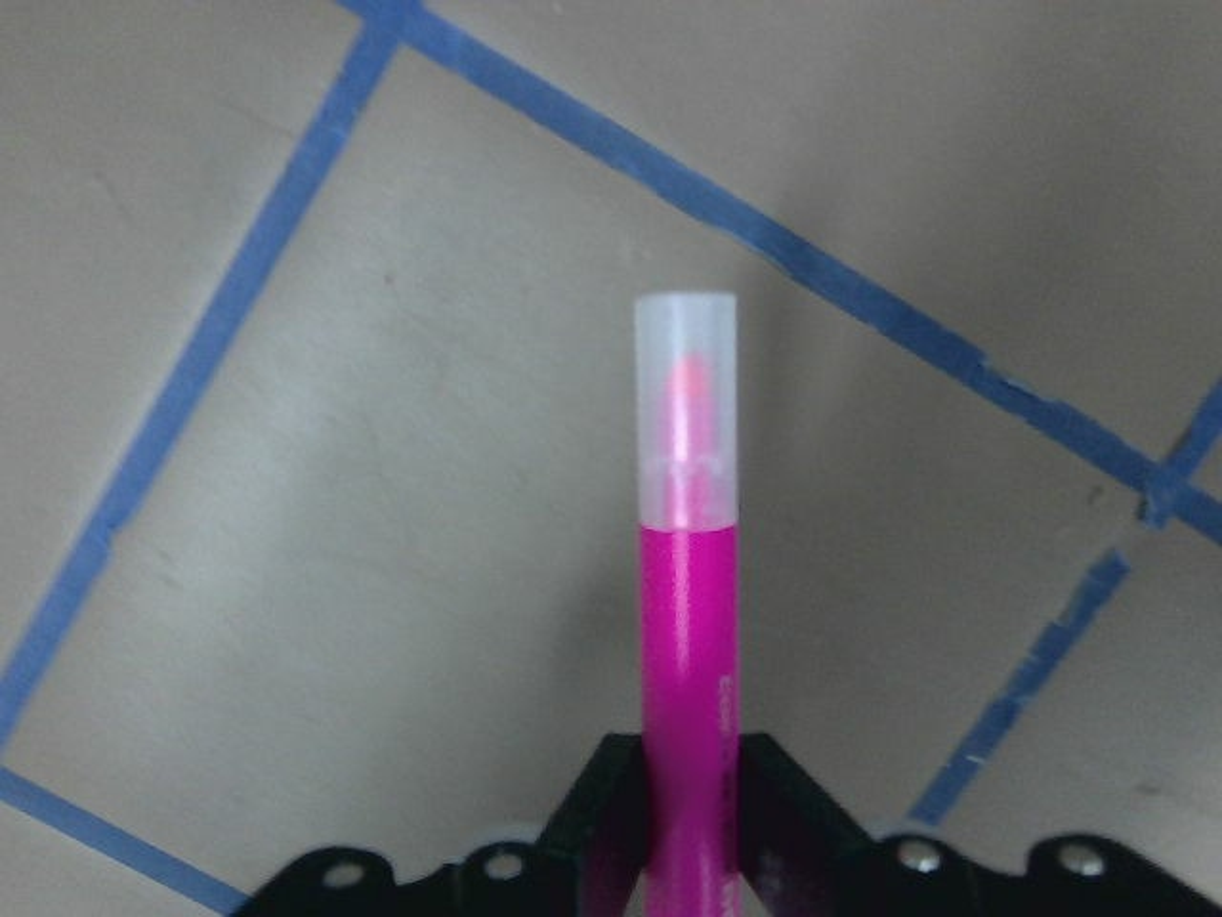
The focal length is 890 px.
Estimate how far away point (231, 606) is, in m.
0.243
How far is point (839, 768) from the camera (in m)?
0.254
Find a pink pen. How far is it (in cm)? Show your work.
Location: (684, 329)
Endpoints: (642, 605), (734, 604)
Apparent span = sqrt((734 - 642)**2 + (605 - 604)**2) = 92 px
Actual span ~ 1.6 cm
Distance from the camera = focal length * actual span / apparent span = 890 * 1.6 / 92 = 15.5 cm
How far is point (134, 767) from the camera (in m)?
0.251
